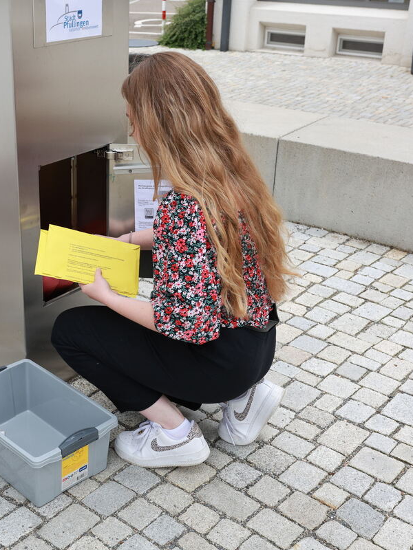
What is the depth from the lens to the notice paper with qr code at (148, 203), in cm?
329.9
